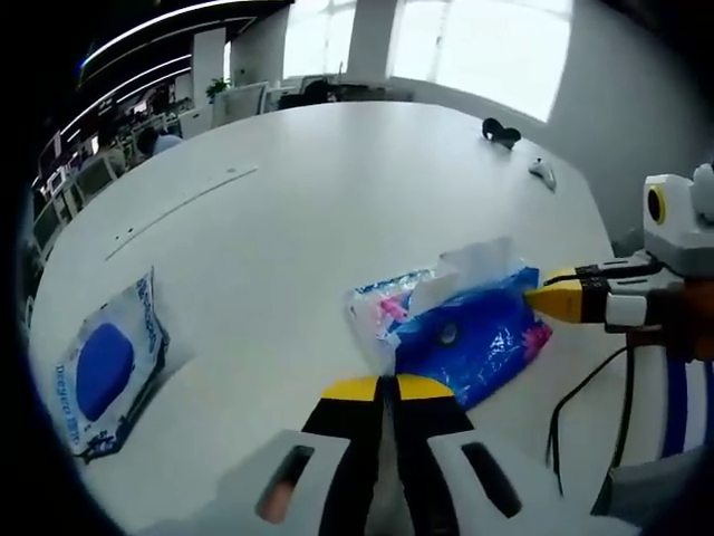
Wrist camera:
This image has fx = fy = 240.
Question: For this image, determine the depth of the spot at (x=387, y=152).
Answer: Roughly 395 millimeters from the viewpoint.

Question: Length of the straight line joining the spot at (x=387, y=152) and the spot at (x=310, y=319)?
Answer: Roughly 356 millimeters in a straight line.

Question: From the camera, how far is the spot at (x=310, y=319)?
Answer: Close to 159 millimeters.

Question: Need depth of the spot at (x=513, y=189) from the camera.
Answer: Close to 376 millimeters.

Question: Camera-to-spot at (x=316, y=89) range?
Answer: Somewhere near 1752 millimeters.

Question: Depth reading at the spot at (x=537, y=109)?
Answer: Close to 1291 millimeters.

Question: What's the camera's distance to the spot at (x=316, y=91)?
Answer: Around 1759 millimeters.

